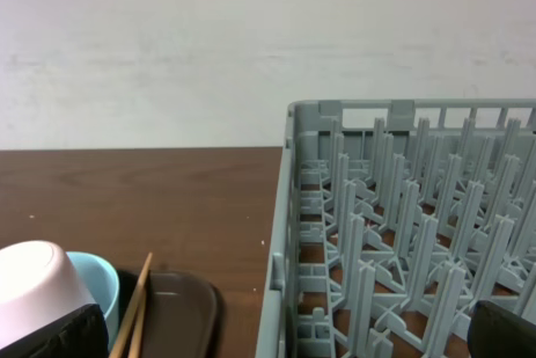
the cup seen at (x=26, y=289) camera range = 9.0 inches
the cup seen at (x=26, y=289) left or right of hand = left
